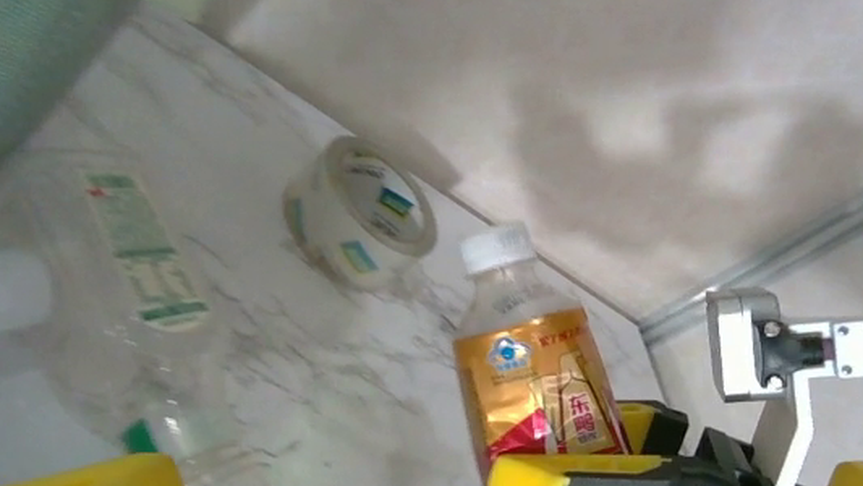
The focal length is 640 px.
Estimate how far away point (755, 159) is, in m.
0.678
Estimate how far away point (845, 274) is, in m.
0.762
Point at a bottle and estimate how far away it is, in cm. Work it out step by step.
Pixel: (130, 337)
Edge pixels: (52, 382), (206, 289)
Size in pixels = √((206 − 52)² + (382 − 289)²) = 180 px
Real size ≈ 7.3 cm
Distance from the camera = focal length × real size / size in pixels = 640 × 7.3 / 180 = 26.0 cm
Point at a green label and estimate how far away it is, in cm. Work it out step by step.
Pixel: (148, 260)
Edge pixels: (97, 174), (182, 329)
Size in pixels = √((182 − 97)² + (329 − 174)²) = 177 px
Real size ≈ 7.3 cm
Distance from the camera = focal length × real size / size in pixels = 640 × 7.3 / 177 = 26.4 cm
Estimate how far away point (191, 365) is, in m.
0.256
